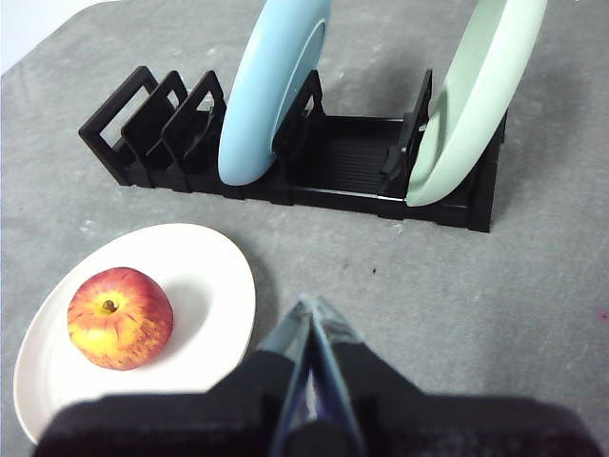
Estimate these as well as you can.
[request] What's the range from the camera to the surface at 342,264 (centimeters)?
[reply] Its depth is about 36.0 cm.
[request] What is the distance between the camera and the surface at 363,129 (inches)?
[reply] 17.4 in from the camera.
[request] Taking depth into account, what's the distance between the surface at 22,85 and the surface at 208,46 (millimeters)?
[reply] Best guess: 346 mm.
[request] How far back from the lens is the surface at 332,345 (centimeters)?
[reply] 9.8 cm, roughly.
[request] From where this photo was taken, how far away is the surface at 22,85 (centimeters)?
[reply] It's about 73.2 cm away.
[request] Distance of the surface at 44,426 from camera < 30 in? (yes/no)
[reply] Yes.
